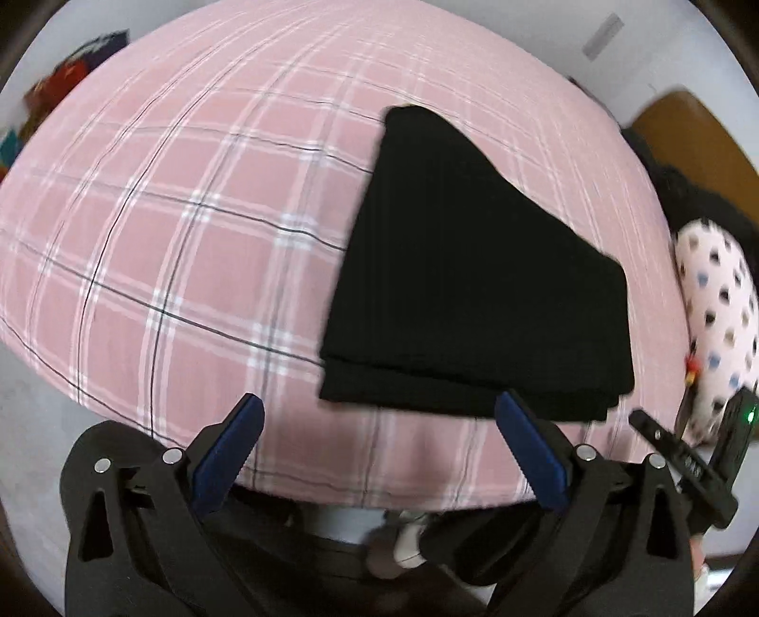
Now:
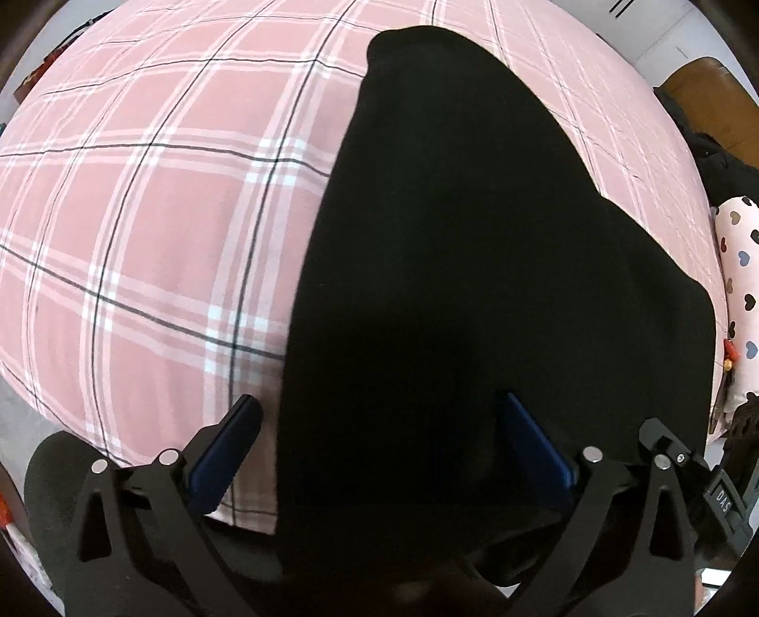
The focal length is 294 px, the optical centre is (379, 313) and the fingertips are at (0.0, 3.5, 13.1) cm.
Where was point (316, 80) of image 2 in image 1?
[320, 168]
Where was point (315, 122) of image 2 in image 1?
[321, 204]
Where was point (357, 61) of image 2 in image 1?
[351, 151]
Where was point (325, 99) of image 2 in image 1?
[327, 185]
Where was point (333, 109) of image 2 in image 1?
[334, 194]
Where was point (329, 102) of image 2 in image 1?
[331, 188]
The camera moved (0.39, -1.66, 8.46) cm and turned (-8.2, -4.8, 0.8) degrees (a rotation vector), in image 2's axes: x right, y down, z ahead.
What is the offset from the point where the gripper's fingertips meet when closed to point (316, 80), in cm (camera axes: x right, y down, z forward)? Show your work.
Same point in image 1: (320, 168)
Lens distortion: too large to triangulate
Depth ≈ 14.9 cm
Right of the camera ≈ -4.2 cm
Down from the camera ≈ -15.8 cm
Offset = (right, down, depth) − fingertips = (-4.2, -15.8, 14.9) − (0.0, 3.5, 13.1) = (-4.2, -19.3, 1.8) cm
Between the fingers? no
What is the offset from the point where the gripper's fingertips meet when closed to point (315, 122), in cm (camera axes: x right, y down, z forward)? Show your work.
Same point in image 1: (321, 204)
Lens distortion: too large to triangulate
Depth ≈ 14.3 cm
Right of the camera ≈ -3.8 cm
Down from the camera ≈ -11.2 cm
Offset = (right, down, depth) − fingertips = (-3.8, -11.2, 14.3) − (0.0, 3.5, 13.1) = (-3.8, -14.7, 1.2) cm
Between the fingers? no
